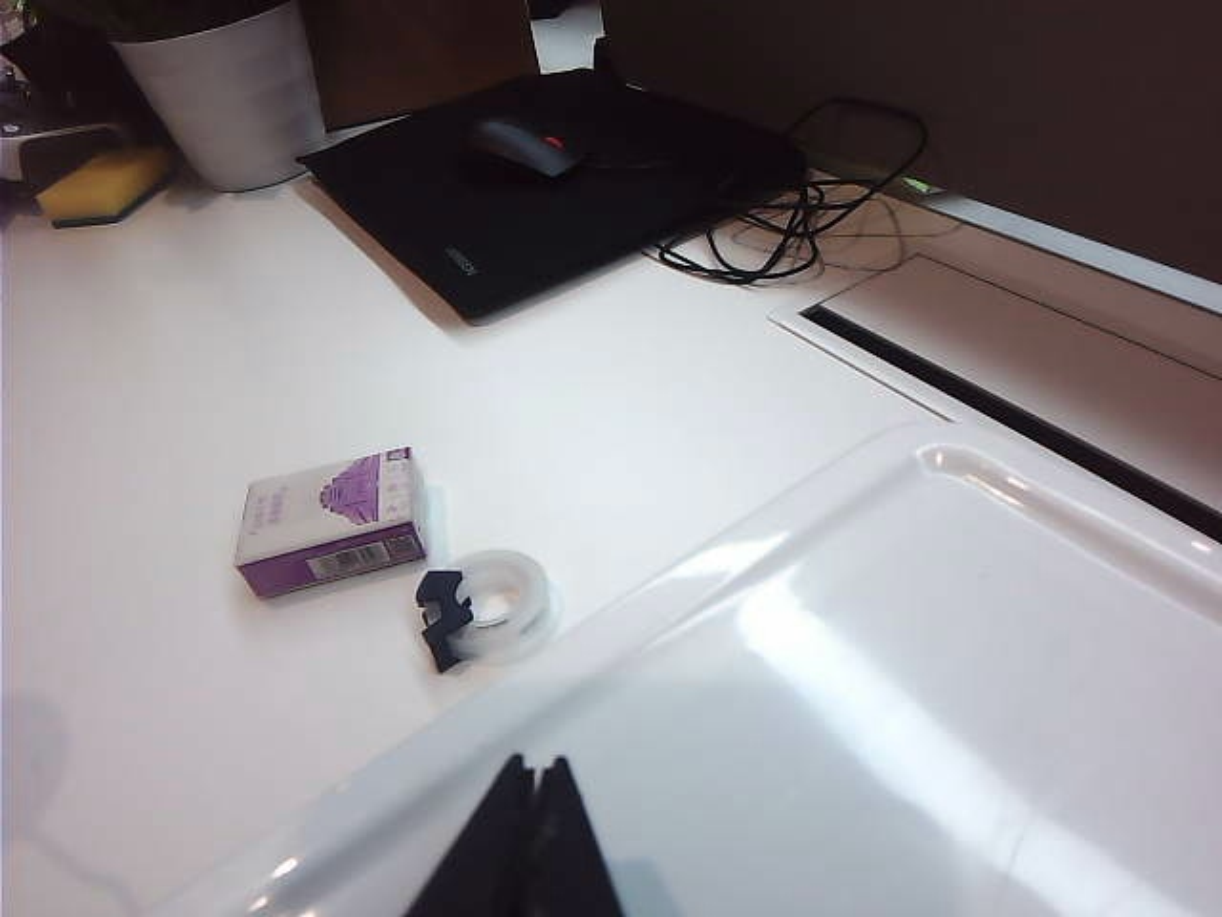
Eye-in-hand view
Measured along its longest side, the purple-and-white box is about 7.7 cm.
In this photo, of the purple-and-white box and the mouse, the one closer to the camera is the purple-and-white box.
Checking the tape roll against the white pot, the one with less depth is the tape roll.
